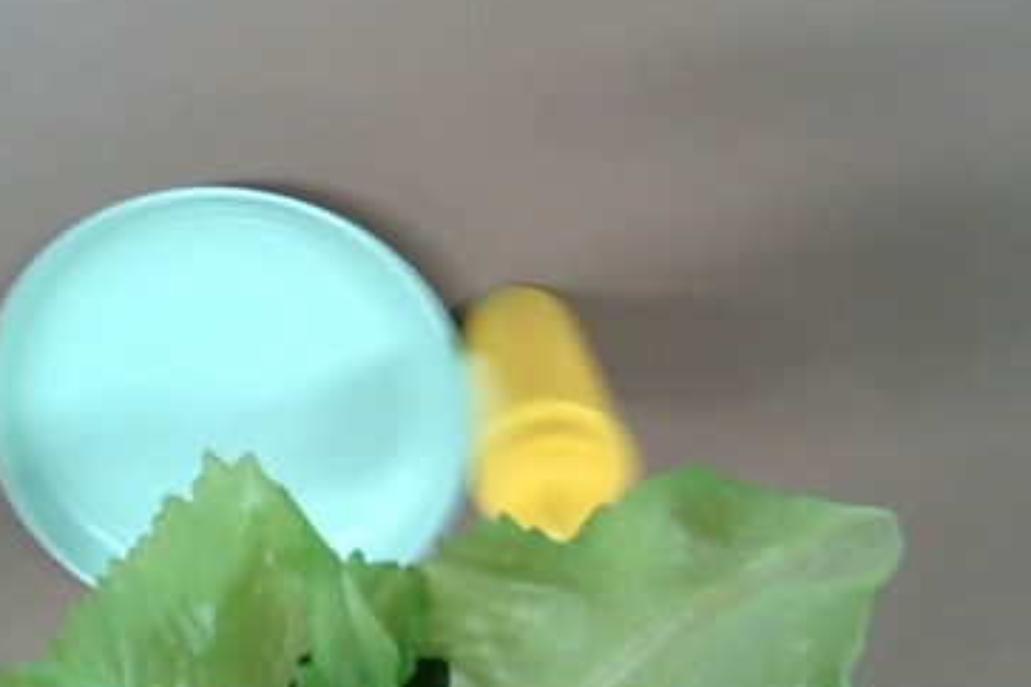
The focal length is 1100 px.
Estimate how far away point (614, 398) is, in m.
0.478
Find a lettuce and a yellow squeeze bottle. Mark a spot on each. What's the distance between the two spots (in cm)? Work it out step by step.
Lettuce: at (660, 660), depth ≈ 15.1 cm
Yellow squeeze bottle: at (552, 447), depth ≈ 32.4 cm
Gap in the image plane ≈ 1.1 cm
Depth gap = 32.4 − 15.1 = 17.3 cm
Total distance = √(gap in the image plane² + depth gap²) = √(1.1² + 17.3²) = 17.3 cm
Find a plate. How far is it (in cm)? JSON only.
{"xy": [225, 322], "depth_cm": 46.1}
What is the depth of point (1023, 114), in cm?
44.0
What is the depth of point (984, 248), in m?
0.458
